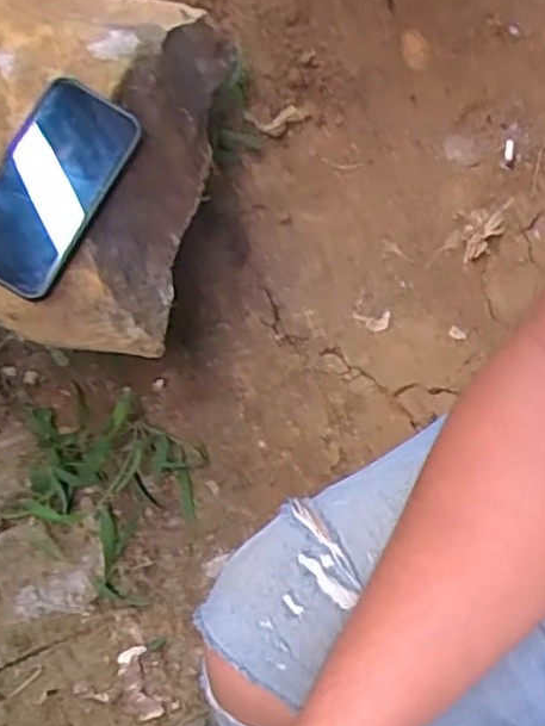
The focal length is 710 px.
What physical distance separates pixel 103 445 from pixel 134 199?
0.759 ft

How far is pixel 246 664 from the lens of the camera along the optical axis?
40.0 cm

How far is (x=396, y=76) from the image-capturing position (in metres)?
0.815

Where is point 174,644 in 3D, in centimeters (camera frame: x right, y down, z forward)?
(-9.0, 26.9, 66.4)

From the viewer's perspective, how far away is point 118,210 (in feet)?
2.144

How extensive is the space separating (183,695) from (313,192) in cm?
53.2

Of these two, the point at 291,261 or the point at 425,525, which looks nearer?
the point at 425,525

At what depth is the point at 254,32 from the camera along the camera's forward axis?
0.808 m

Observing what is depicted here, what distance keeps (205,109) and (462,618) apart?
1.915 ft

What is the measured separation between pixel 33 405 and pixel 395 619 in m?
0.537

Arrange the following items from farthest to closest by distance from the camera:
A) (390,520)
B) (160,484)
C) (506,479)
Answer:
(160,484) > (390,520) > (506,479)

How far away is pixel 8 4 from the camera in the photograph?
73.8cm

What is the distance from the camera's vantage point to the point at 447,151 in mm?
799

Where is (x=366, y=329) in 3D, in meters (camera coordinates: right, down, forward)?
(0.102, -0.031, 0.745)

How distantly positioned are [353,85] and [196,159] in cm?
19.8

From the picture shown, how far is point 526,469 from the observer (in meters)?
0.314

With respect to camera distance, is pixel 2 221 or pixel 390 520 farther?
pixel 2 221

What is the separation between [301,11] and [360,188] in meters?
0.180

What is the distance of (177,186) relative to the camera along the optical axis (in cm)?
71.7

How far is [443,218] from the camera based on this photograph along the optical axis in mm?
775

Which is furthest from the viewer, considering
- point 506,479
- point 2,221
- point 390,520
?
point 2,221

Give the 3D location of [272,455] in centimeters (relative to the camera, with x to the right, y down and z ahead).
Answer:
(0.4, 9.7, 71.9)

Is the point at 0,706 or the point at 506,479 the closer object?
the point at 506,479
